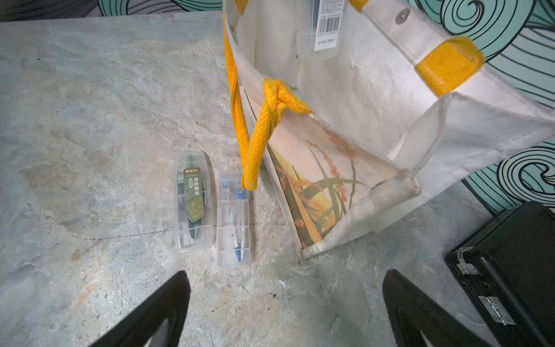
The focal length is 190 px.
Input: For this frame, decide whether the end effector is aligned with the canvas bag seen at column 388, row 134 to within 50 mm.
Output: nope
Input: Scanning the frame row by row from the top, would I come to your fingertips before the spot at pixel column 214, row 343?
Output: Yep.
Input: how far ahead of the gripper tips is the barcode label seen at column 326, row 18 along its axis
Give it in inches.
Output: About 10 in, forward only.
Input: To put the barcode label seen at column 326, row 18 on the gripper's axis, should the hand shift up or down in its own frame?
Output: Move up.
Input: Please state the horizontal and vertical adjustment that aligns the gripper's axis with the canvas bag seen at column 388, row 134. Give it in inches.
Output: Shift 5 in right and 1 in up.
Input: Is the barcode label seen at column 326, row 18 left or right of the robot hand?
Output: Easy: right.
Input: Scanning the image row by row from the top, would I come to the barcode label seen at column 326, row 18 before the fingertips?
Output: Yep.
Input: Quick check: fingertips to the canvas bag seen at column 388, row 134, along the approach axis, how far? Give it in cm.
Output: Roughly 15 cm.
